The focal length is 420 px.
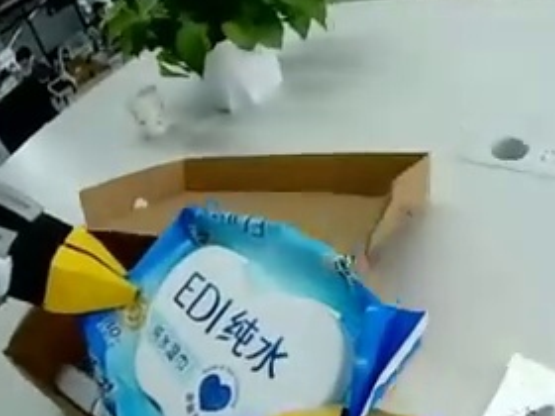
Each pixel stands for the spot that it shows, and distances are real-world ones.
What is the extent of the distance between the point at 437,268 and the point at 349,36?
2.151 feet

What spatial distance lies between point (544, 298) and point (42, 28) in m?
6.91

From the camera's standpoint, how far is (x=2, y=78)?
474.8 centimetres

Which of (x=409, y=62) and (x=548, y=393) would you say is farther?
(x=409, y=62)

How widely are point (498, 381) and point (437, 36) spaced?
0.63 metres

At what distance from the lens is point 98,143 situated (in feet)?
3.03

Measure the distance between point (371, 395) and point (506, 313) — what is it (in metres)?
0.20

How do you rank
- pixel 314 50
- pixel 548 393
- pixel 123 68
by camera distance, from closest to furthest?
1. pixel 548 393
2. pixel 314 50
3. pixel 123 68

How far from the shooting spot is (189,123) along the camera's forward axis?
75.6cm

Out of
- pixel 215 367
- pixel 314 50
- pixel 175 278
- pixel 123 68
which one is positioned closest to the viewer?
pixel 215 367

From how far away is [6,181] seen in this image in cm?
110.7

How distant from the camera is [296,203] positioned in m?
0.40

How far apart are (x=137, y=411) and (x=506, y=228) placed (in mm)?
301

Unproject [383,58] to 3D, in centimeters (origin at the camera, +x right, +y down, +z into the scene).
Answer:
(17.5, -25.7, 66.9)

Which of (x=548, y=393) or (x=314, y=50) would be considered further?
(x=314, y=50)

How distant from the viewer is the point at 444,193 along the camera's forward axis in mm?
370

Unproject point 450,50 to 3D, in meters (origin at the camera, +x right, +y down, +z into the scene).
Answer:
(0.275, -0.261, 0.608)

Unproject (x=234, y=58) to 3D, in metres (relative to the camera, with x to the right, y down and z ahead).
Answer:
(-0.073, -0.236, 0.639)

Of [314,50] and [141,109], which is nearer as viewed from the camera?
[141,109]

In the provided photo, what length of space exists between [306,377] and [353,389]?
20 millimetres

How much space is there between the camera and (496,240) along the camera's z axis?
304 millimetres

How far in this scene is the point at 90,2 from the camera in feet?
17.91

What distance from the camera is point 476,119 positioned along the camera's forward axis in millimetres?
437
